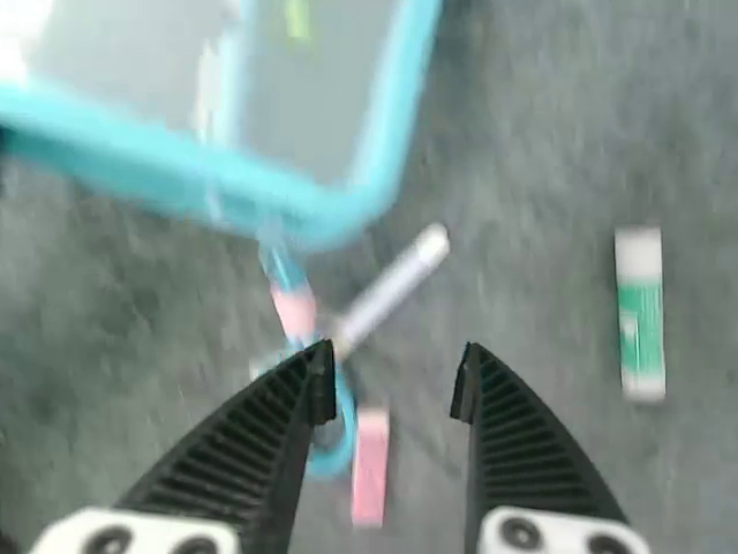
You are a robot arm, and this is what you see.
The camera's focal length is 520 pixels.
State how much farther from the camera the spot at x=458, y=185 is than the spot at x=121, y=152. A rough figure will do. 0.10 m.
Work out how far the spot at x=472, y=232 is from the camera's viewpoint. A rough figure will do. 0.26 m.
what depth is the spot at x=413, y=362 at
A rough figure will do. 0.27 m.
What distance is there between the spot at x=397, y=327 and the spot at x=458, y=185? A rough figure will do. 0.08 m.
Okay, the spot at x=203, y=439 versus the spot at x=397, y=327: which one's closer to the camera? The spot at x=203, y=439.
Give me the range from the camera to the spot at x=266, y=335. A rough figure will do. 0.26 m.
